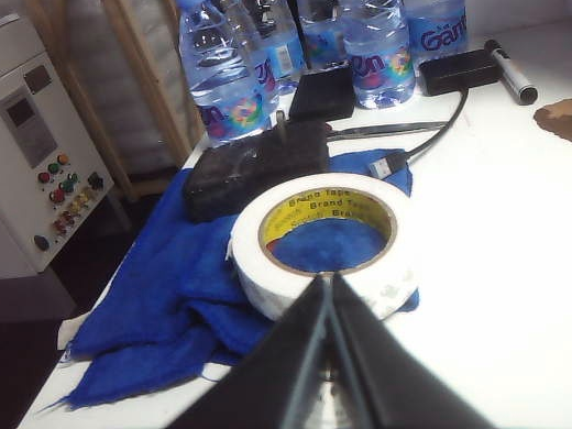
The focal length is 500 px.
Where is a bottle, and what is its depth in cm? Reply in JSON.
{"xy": [376, 39], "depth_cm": 48.8}
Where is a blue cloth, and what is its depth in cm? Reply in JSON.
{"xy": [176, 312], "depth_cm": 31.9}
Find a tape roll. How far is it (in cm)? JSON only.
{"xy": [384, 281], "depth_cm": 27.3}
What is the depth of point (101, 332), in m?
0.33
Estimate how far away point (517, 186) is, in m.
0.37
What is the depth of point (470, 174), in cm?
39.3
